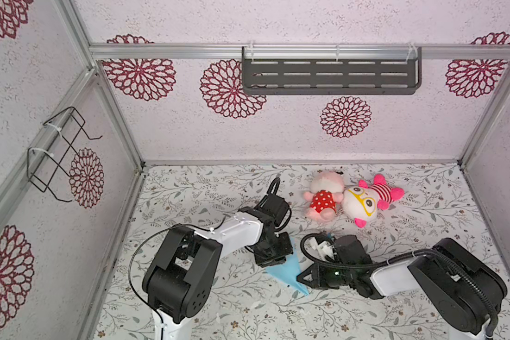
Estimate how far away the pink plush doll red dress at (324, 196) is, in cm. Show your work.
Physical size ≈ 10.6 cm
Endpoints: (309, 188), (339, 203)
Size in the image = sqrt((339 - 309)^2 + (203 - 188)^2) = 34 px
Focal length ≈ 340 px
Depth = focal length * physical size / size in the image = 340 * 10.6 / 34 = 106.0 cm
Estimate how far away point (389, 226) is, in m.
1.069
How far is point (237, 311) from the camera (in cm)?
89.8
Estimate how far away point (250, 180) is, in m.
1.194
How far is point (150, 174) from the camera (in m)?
1.212
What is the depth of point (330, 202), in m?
1.051
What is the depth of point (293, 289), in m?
0.932
